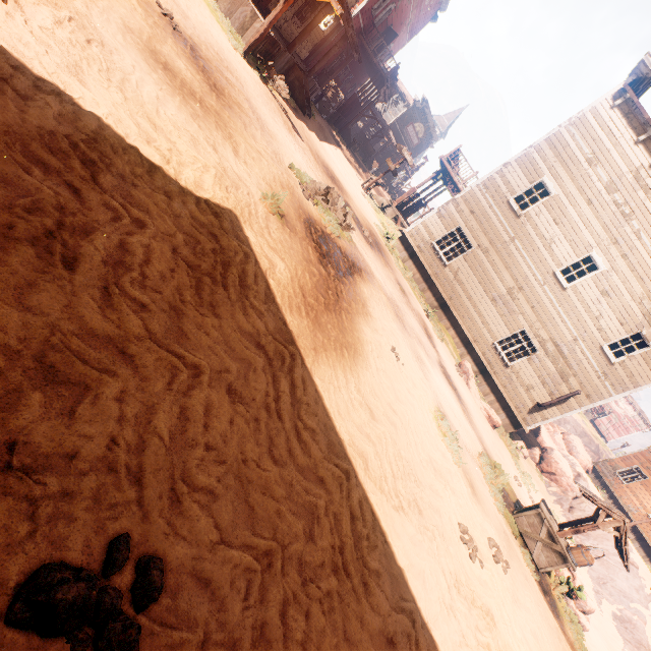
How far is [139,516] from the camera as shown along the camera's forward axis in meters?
1.72

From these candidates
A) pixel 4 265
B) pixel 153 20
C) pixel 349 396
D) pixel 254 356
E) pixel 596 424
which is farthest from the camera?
pixel 596 424

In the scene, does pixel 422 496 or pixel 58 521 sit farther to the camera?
pixel 422 496

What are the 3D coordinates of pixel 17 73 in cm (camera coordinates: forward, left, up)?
(254, 240, 196)

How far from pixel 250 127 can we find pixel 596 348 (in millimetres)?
17117

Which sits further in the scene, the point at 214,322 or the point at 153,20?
the point at 153,20

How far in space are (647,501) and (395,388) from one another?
2781cm

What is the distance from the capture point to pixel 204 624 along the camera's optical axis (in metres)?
1.71

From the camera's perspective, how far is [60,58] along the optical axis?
3.05 m

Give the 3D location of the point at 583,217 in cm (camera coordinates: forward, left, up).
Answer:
(1453, -1151, 484)

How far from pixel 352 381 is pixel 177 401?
2.85m

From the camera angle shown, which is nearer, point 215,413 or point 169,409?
point 169,409

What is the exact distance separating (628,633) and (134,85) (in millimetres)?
20983

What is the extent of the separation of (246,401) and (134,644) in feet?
5.16

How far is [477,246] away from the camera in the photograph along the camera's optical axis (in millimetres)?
16234

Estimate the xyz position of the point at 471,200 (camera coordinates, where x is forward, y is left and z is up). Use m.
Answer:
(16.03, -7.19, 6.14)

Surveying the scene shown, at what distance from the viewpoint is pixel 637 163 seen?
1362 centimetres

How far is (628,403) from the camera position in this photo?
5353 cm

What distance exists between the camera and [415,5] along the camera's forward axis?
80.5 feet

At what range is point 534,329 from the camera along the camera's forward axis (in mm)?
15867

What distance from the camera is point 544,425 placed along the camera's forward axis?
79.7 feet

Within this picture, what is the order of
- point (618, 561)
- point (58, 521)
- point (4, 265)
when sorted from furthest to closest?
point (618, 561), point (4, 265), point (58, 521)

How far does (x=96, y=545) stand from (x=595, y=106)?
66.9ft
